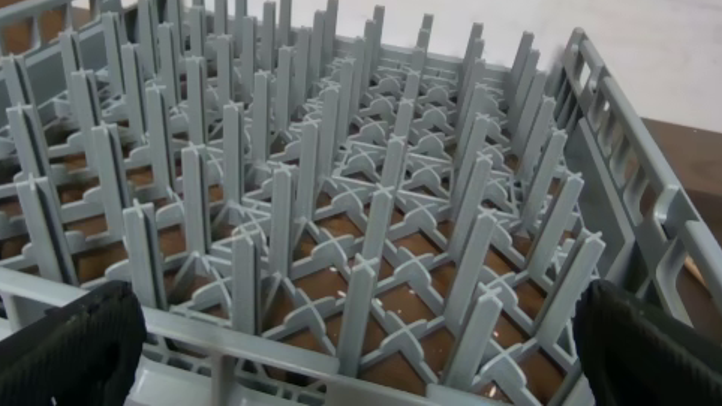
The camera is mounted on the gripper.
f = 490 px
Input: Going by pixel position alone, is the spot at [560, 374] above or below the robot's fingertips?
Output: below
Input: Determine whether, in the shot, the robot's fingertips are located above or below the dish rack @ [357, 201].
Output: below
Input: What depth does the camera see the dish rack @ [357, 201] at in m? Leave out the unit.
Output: 0.350
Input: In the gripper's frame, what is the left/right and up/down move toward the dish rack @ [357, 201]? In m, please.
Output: 0.003 right and 0.123 down
